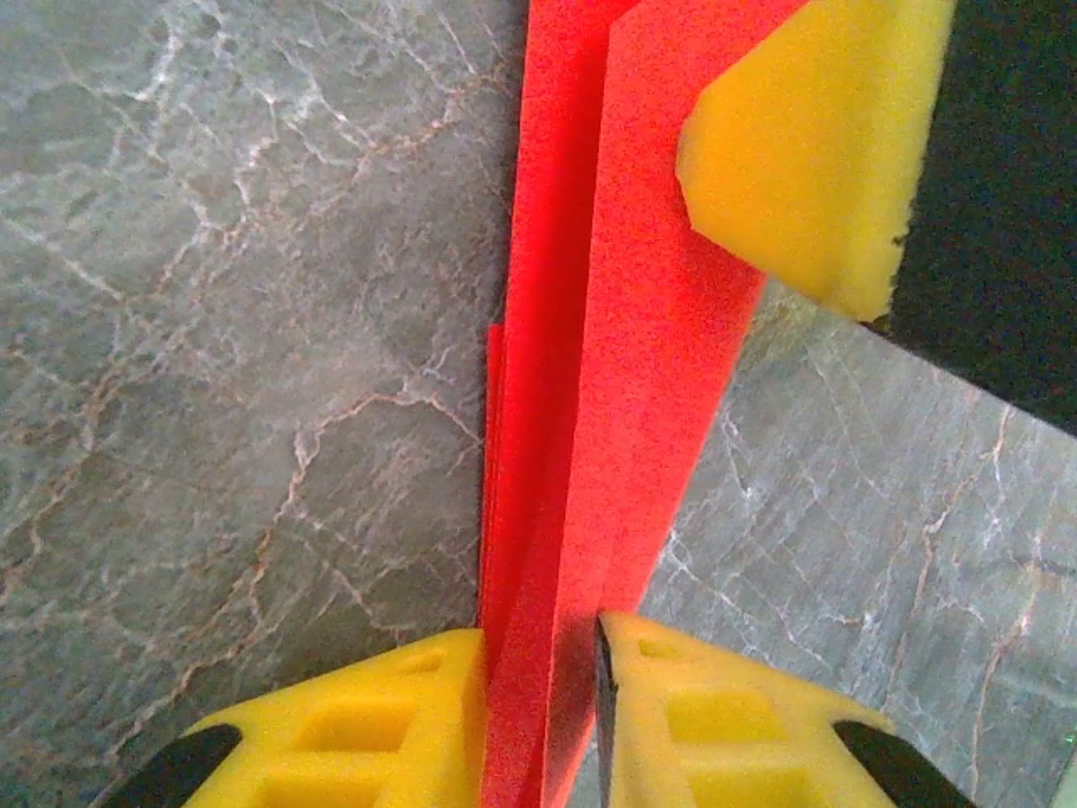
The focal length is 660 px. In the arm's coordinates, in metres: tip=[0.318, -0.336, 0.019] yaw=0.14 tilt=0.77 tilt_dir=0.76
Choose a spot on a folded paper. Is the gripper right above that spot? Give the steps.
Folded paper: at (623, 337)
Where the gripper would land: (538, 650)
Error right in the image ≈ 0.013 m
Error up in the image ≈ 0.045 m
Image right, in the arm's axes = (cos(yaw), sin(yaw)) = (cos(0.14), sin(0.14)) = (0.990, 0.140)
Image up, in the arm's axes = (-sin(yaw), cos(yaw)) = (-0.140, 0.990)
Move = error right × image right + error up × image up = 0.013 × (0.990, 0.140) + 0.045 × (-0.140, 0.990) = (0.007, 0.046) m
New position = tip + move = (0.318, -0.336) + (0.007, 0.046) = (0.325, -0.290) m
Distance to move = √(0.007² + 0.046²) = 0.047 m
Lined up (within 0.02 m)? 0.047 ≥ 0.02, so no
